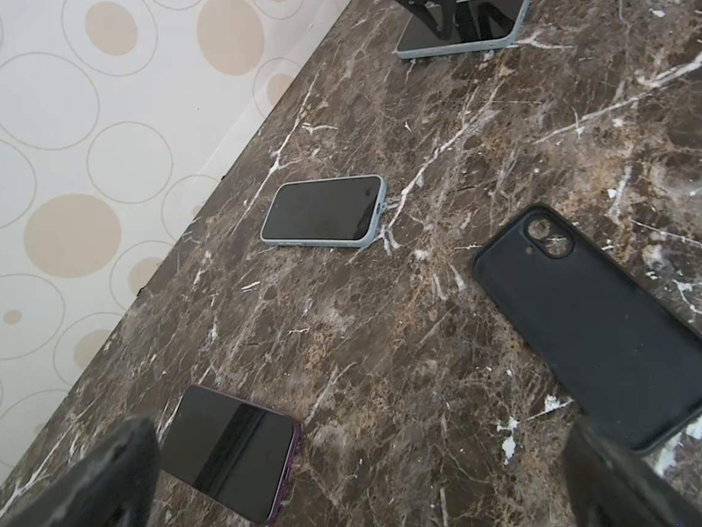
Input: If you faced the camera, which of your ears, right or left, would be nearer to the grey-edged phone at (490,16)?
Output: left
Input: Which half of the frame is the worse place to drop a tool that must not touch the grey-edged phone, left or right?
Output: right
